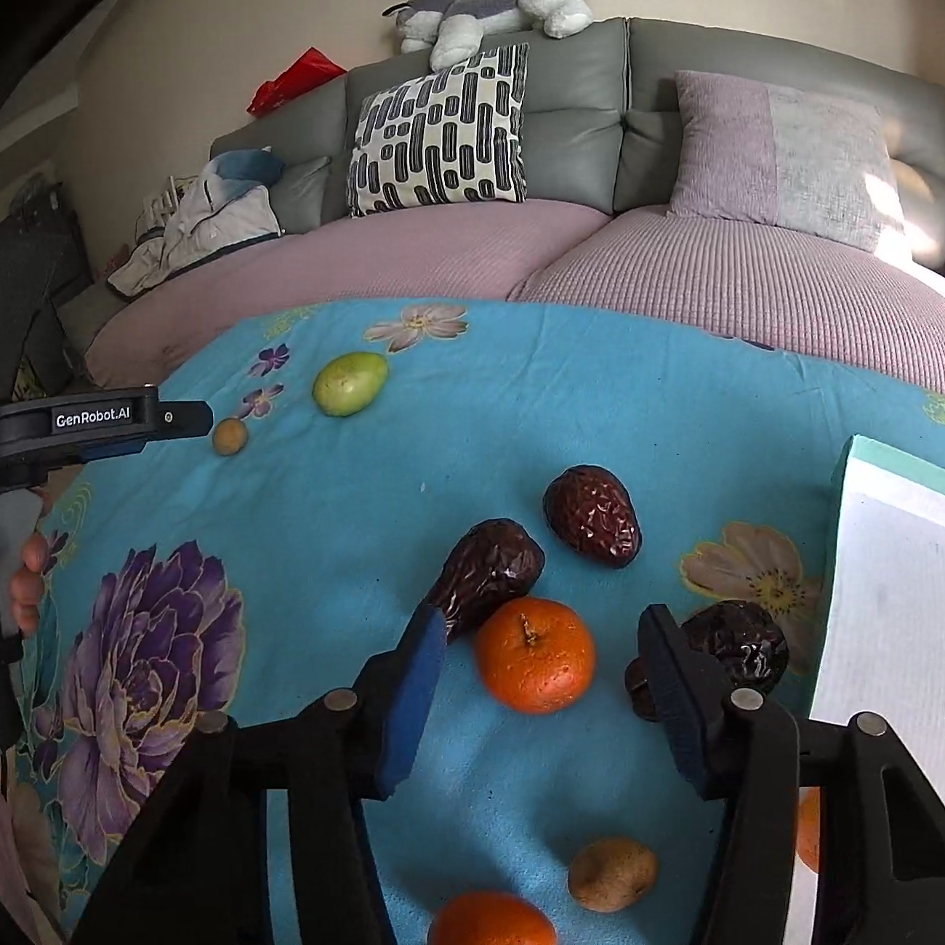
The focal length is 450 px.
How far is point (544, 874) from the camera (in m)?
0.10
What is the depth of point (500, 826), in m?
0.11
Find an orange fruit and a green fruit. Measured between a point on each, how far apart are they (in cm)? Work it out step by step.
Orange fruit: pixel (533, 648), depth ≈ 12.9 cm
Green fruit: pixel (352, 379), depth ≈ 25.0 cm
Offset in the image plane ≈ 16.4 cm
Depth offset = 25.0 - 12.9 = 12.1 cm
Distance = √(offset in the image plane² + depth offset²) = √(16.4² + 12.1²) = 20.4 cm
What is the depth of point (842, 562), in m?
0.16
